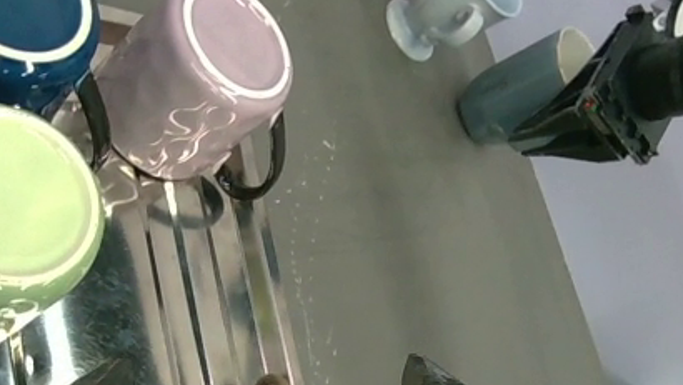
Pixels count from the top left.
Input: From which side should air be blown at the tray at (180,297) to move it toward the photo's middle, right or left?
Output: left
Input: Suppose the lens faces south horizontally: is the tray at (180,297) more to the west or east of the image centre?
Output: east
